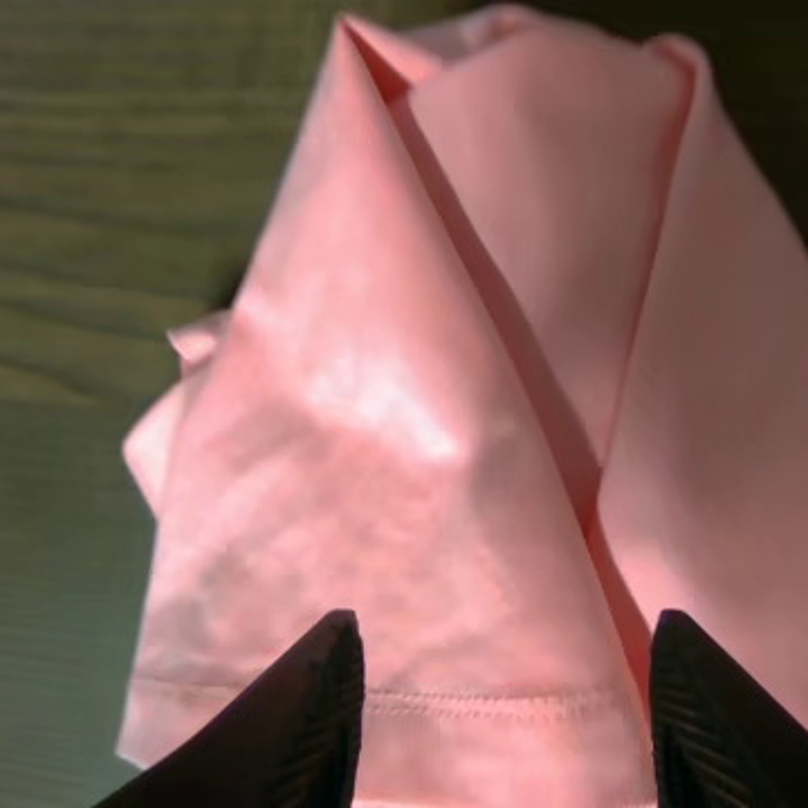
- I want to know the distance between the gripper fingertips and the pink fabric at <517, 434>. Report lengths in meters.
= 0.052
